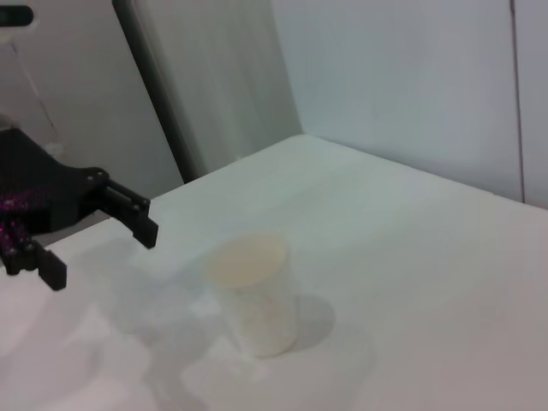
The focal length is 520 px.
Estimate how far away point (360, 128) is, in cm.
74.0
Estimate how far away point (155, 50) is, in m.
2.046
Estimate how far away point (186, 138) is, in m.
2.211
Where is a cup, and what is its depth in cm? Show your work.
Location: (248, 273)
Opposite edges: (243, 235), (259, 356)
Size in the image = sqrt((259 - 243)**2 + (356 - 235)**2) = 122 px
True size ~ 10.3 cm
Distance = focal length * true size / size in the image = 520 * 10.3 / 122 = 43.9 cm
